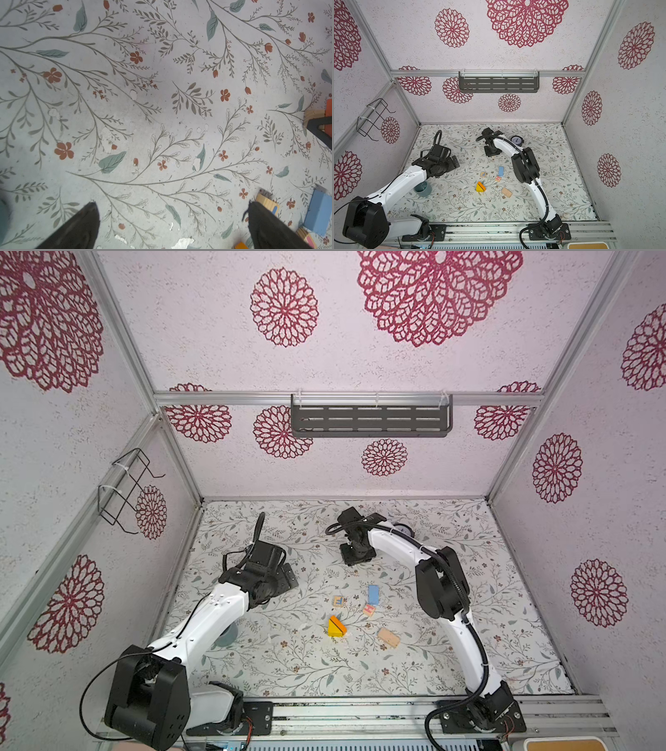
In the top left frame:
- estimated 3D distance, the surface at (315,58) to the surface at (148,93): 29.4 centimeters
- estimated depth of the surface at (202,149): 21.4 centimeters
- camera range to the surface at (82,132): 18.4 centimeters
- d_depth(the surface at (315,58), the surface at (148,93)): 5.7 centimeters
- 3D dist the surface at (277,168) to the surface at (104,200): 25.2 centimeters
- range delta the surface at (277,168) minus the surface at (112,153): 5.0 centimeters
